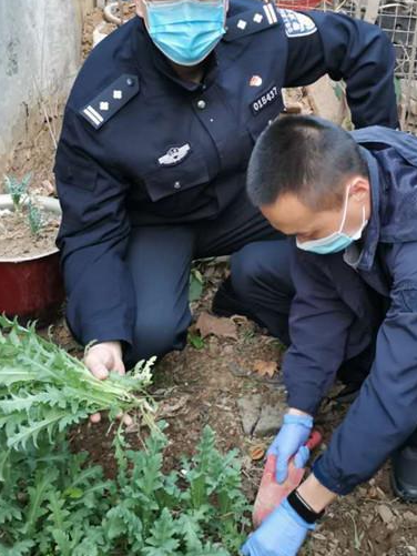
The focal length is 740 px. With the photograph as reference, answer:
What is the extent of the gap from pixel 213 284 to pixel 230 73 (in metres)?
1.08

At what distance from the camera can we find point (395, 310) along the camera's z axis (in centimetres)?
208

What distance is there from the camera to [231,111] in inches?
115

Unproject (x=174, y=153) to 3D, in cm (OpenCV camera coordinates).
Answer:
(-13, -49, 287)

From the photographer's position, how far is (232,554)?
7.67 feet

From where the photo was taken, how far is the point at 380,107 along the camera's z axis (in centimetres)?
318

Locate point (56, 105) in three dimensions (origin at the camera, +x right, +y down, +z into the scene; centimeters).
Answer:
(-97, -110, 469)

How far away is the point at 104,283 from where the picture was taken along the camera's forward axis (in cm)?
270

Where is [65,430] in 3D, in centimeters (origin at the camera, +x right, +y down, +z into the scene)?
(-47, 50, 252)

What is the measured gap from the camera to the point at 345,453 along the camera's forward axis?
6.80 feet

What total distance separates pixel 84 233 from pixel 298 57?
119 centimetres

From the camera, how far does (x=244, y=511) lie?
2455mm

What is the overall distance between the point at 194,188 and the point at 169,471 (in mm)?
1107

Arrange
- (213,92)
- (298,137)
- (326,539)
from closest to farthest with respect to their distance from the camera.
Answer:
(298,137) < (326,539) < (213,92)

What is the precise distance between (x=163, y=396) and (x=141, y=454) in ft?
2.38

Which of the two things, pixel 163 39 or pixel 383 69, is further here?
pixel 383 69

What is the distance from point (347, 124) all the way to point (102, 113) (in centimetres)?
262

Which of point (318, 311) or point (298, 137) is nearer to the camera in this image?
point (298, 137)

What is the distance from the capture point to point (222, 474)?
90.7 inches

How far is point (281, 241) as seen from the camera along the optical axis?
302cm

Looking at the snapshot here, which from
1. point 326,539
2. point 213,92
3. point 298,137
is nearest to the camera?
point 298,137

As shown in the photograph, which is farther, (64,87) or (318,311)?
(64,87)

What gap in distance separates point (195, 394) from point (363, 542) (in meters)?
0.87
